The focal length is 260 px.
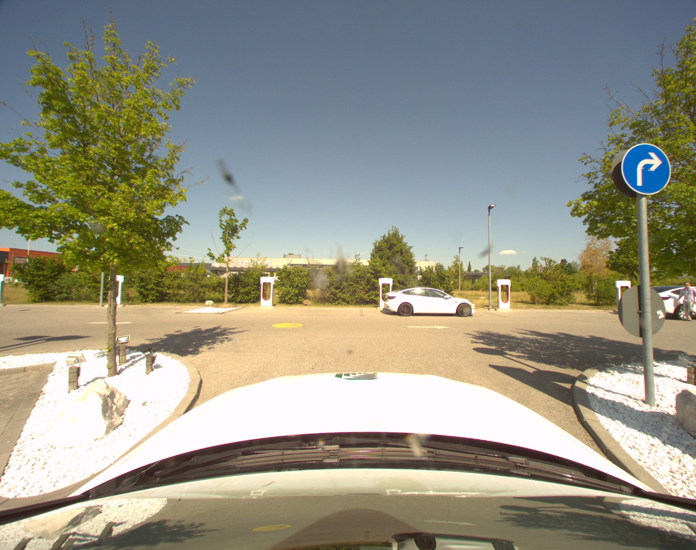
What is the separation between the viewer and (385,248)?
20269mm

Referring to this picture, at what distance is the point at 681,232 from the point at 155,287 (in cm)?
2255

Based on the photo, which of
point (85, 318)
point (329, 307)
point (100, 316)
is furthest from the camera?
point (329, 307)

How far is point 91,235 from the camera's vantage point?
3453mm

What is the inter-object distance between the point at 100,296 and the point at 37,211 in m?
20.2

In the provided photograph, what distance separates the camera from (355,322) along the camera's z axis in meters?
9.67

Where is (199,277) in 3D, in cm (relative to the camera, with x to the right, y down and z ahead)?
(-1049, 29, 1784)

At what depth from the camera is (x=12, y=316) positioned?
1121 cm

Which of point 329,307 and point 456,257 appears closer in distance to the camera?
point 329,307

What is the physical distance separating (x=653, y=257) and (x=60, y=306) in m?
24.7

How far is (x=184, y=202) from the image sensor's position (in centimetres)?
397

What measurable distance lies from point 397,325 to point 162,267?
7.04 metres

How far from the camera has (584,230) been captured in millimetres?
4406

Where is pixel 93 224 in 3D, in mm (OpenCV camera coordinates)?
(-3405, -630, 3418)

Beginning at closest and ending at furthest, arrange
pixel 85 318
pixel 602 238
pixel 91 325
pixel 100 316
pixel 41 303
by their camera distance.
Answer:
1. pixel 602 238
2. pixel 91 325
3. pixel 85 318
4. pixel 100 316
5. pixel 41 303

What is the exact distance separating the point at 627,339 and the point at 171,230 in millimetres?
11086

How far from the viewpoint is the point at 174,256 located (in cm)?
430

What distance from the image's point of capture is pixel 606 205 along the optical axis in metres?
3.93

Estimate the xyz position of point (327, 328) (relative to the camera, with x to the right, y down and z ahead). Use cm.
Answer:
(-83, 174, 838)

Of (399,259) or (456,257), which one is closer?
(399,259)

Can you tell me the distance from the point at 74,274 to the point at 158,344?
19313 mm

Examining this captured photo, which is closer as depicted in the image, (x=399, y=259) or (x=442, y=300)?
(x=442, y=300)

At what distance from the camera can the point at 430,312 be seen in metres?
12.9
